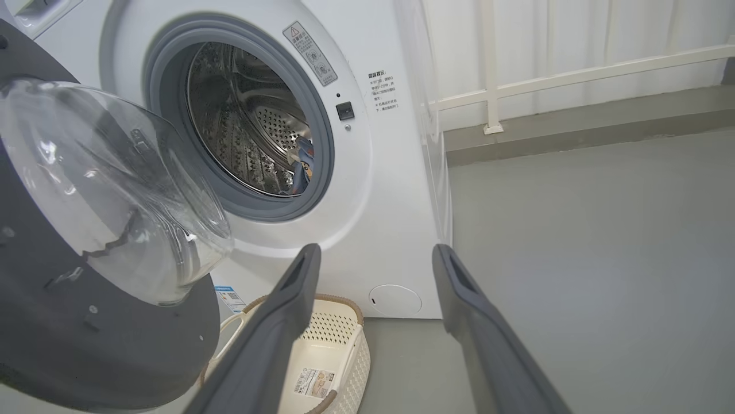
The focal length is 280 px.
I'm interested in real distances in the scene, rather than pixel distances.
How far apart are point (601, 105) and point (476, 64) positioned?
0.508m

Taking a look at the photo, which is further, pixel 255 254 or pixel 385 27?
pixel 255 254

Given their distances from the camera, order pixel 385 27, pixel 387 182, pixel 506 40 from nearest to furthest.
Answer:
pixel 385 27, pixel 387 182, pixel 506 40

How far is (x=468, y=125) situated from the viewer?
3.662ft

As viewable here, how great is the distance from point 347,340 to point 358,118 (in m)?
0.441

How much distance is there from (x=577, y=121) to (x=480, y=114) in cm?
34.0

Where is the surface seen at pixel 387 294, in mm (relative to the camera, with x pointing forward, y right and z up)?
(549, 42, -174)

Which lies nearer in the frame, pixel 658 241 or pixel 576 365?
pixel 576 365

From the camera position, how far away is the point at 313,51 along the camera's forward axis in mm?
339

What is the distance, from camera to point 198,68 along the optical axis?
0.498m

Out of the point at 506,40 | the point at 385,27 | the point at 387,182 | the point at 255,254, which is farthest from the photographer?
the point at 506,40

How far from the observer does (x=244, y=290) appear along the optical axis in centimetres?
66.2

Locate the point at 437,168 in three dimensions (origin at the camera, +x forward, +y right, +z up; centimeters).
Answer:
(46.6, 11.9, 6.2)

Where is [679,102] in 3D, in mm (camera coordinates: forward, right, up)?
(916, 1090, 360)

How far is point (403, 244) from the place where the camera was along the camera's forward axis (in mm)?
462

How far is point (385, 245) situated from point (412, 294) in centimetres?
12.9

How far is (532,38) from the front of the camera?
3.019 ft

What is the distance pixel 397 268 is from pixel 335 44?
0.358 metres

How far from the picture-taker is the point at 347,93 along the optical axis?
35.8 cm

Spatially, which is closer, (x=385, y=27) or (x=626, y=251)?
(x=385, y=27)

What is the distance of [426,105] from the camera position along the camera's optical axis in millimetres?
406

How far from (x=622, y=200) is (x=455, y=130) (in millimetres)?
592

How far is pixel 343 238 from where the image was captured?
0.488 metres
